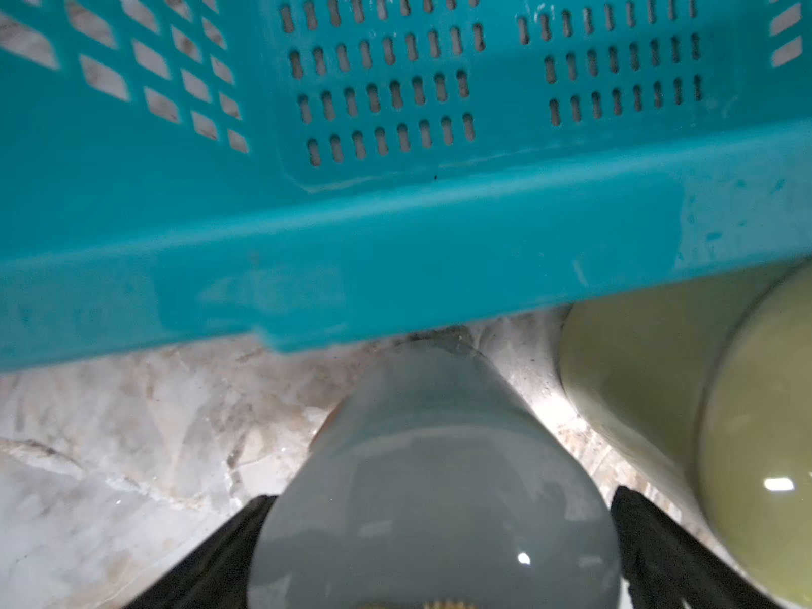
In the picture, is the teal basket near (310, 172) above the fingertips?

yes

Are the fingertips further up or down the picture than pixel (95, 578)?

up

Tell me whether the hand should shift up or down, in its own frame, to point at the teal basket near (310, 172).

up

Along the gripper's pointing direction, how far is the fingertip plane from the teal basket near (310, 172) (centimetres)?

approx. 7.9 centimetres

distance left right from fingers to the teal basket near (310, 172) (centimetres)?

left by 5.4 centimetres

